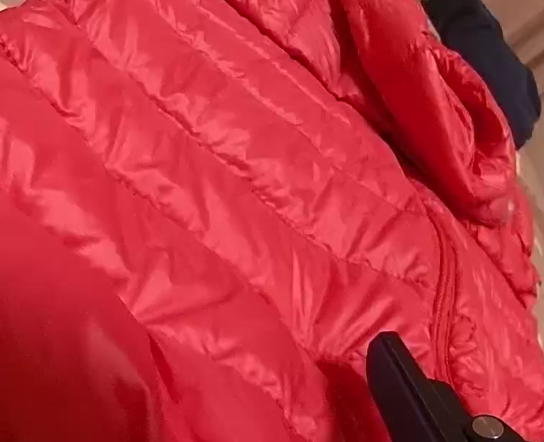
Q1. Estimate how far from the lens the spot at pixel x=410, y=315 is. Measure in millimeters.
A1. Roughly 155mm.

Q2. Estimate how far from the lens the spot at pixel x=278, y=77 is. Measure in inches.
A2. Roughly 8.1in.

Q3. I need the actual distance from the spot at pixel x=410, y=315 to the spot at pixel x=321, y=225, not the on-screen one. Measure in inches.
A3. Roughly 1.9in.

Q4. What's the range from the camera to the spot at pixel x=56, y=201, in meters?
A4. Roughly 0.099m.

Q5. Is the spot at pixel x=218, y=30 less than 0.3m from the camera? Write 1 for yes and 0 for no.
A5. 1

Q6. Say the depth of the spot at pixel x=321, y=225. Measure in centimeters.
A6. Roughly 16.8cm.

